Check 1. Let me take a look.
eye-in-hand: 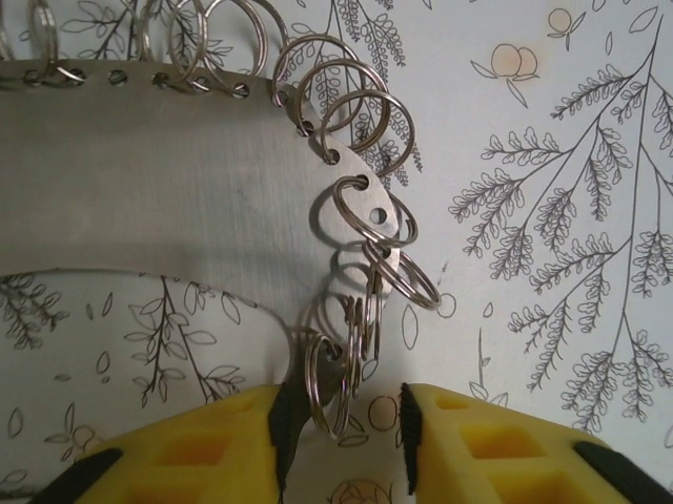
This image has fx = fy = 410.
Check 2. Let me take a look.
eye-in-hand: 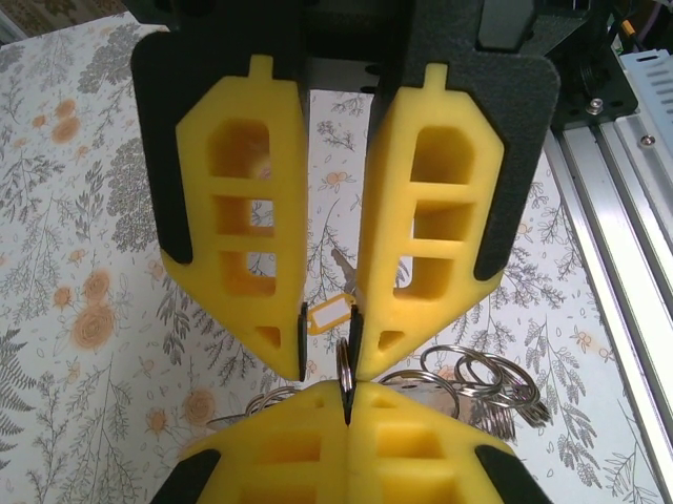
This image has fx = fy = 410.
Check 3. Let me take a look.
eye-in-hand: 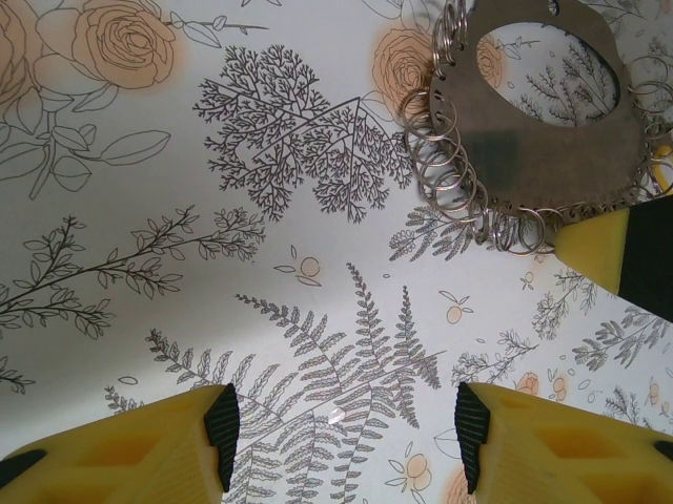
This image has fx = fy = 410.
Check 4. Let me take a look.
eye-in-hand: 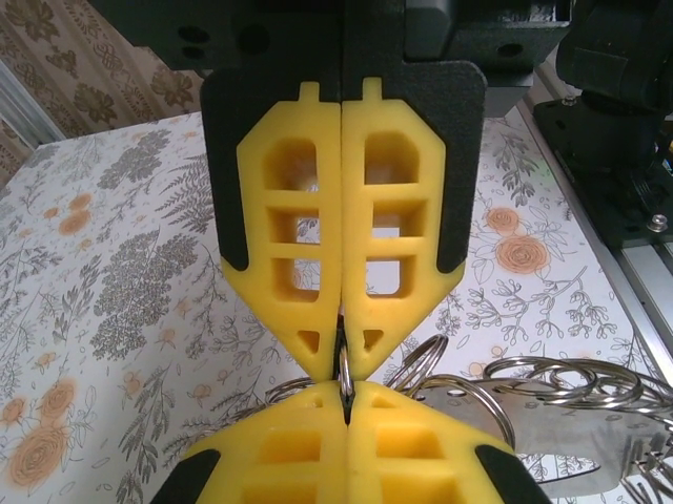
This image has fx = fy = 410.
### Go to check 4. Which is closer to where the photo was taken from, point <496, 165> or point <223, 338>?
Closer: point <223, 338>

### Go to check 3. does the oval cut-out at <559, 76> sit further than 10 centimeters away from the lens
yes

